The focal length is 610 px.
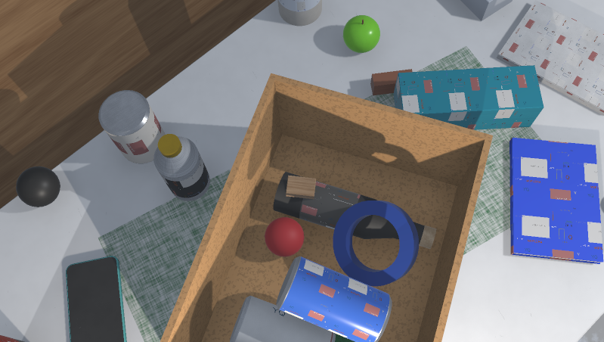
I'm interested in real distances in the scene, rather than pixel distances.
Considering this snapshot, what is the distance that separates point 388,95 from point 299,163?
18.7cm

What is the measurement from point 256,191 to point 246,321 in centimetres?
22.7

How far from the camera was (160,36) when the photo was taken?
1234 mm

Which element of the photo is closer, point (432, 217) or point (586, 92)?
point (432, 217)

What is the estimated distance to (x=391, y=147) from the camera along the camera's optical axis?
0.88 metres

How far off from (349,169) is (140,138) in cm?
31.8

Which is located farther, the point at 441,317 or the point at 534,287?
the point at 534,287

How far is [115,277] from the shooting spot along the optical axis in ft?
2.89

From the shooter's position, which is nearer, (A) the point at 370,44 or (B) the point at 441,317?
(B) the point at 441,317

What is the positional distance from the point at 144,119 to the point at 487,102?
502 mm

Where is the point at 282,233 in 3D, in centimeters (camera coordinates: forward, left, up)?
(84.6, 2.7, -8.7)

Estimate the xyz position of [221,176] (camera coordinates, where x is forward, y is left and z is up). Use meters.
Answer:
(0.945, 0.126, -0.009)

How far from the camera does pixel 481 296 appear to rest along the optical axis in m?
0.86

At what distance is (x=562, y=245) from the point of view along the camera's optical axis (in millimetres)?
876

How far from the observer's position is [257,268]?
0.89 m

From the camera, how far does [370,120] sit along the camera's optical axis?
2.711 ft

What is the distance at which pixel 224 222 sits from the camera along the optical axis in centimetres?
77.8
